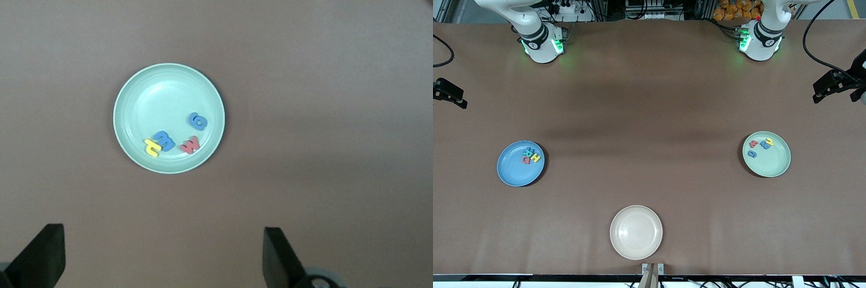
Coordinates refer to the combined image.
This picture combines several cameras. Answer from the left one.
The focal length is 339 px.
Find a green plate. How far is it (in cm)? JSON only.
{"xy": [157, 95], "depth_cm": 62.0}
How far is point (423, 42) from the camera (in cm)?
60.9
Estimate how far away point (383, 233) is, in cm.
65.3
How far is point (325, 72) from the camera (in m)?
0.616
